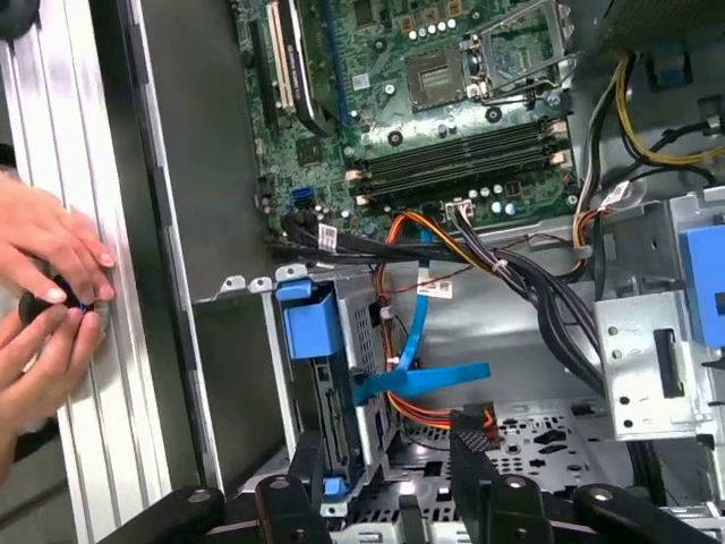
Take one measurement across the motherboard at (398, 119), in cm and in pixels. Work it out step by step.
True size: about 24.8 cm
Opposite edges: (252, 119), (565, 119)
Size in pixels = 565 - 252 = 313 px
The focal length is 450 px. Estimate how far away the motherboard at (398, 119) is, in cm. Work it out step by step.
Distance = focal length * true size / size in pixels = 450 * 24.8 / 313 = 35.7 cm
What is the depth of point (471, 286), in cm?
36.0
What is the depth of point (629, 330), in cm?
18.6
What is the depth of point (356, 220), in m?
0.362
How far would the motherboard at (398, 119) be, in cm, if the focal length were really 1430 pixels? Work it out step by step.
Distance = focal length * true size / size in pixels = 1430 * 24.8 / 313 = 113.3 cm
